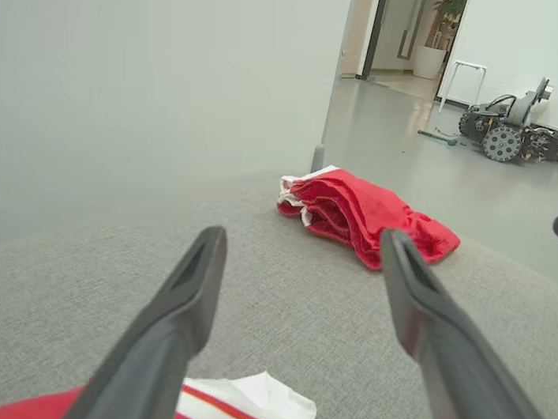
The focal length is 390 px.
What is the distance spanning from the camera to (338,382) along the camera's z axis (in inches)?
9.42

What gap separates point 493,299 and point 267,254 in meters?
0.217

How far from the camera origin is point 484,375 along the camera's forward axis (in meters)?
0.063

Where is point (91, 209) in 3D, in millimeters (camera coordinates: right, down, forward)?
(-323, -1, 672)

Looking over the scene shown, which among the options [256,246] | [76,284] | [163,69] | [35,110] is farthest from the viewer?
[163,69]

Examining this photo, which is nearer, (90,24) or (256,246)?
(256,246)

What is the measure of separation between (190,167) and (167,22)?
0.897 feet

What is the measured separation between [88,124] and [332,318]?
516 millimetres

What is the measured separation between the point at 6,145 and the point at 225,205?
0.340m

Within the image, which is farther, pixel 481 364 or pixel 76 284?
pixel 76 284

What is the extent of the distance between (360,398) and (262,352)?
2.66 inches

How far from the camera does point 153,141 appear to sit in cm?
71.8

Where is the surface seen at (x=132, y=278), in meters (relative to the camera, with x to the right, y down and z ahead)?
(-0.112, 0.053, 0.297)

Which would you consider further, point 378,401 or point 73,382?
point 378,401

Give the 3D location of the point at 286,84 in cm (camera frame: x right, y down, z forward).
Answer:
(2.0, -30.1, 93.1)

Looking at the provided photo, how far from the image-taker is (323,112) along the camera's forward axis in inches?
42.56

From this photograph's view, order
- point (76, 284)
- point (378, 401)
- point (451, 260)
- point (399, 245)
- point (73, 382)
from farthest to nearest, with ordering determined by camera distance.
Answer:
point (451, 260) → point (76, 284) → point (378, 401) → point (73, 382) → point (399, 245)

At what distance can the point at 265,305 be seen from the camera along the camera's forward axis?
293 millimetres

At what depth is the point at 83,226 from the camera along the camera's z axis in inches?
14.47

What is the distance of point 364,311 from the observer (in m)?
0.305

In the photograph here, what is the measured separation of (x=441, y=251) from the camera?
38.8cm

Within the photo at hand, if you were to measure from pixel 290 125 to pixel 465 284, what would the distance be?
2.377 ft

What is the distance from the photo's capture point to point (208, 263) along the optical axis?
0.284ft
